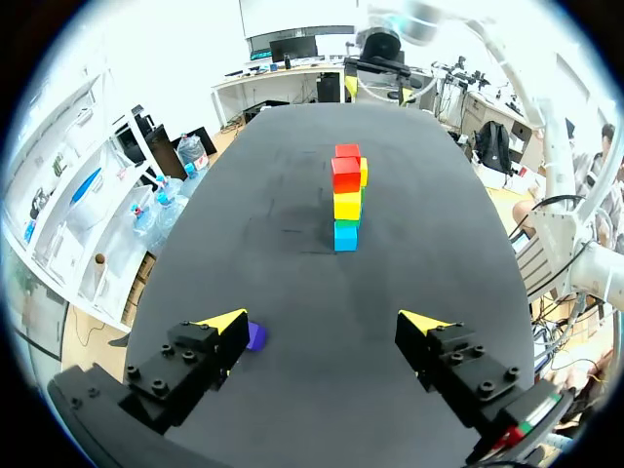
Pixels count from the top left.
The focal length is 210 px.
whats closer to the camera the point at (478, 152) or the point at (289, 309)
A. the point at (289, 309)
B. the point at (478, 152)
A
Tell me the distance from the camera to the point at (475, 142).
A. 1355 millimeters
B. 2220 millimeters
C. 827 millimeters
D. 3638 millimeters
A
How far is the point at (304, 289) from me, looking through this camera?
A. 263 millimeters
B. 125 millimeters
A
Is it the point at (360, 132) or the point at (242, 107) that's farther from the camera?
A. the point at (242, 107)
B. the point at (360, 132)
A
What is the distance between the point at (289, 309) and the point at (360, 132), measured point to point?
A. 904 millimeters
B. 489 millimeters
B
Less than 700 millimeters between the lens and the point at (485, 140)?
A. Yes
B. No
B
